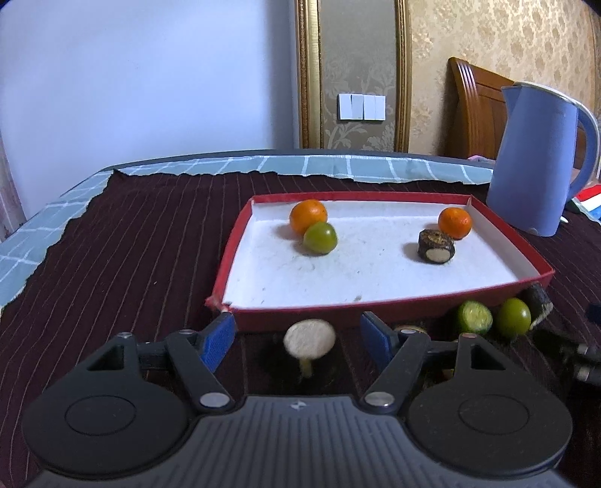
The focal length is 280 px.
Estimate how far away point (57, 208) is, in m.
0.469
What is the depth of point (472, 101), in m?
0.839
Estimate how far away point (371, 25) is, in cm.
69.7
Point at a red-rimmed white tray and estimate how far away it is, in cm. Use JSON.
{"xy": [272, 283], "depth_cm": 25.7}
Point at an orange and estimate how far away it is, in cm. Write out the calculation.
Pixel: (307, 212)
Opposite edges: (290, 225), (323, 205)
Size in pixels = √((323 − 290)² + (225 − 205)²) = 39 px
Real size ≈ 4.2 cm
Distance = focal length × real size / size in pixels = 280 × 4.2 / 39 = 30.2 cm
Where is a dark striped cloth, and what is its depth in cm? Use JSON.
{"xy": [136, 265], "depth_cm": 28.9}
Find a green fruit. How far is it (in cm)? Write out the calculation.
Pixel: (320, 238)
Opposite edges: (310, 249), (333, 226)
Size in pixels = √((333 − 310)² + (249 − 226)²) = 33 px
Real size ≈ 3.2 cm
Distance = focal length × real size / size in pixels = 280 × 3.2 / 33 = 27.2 cm
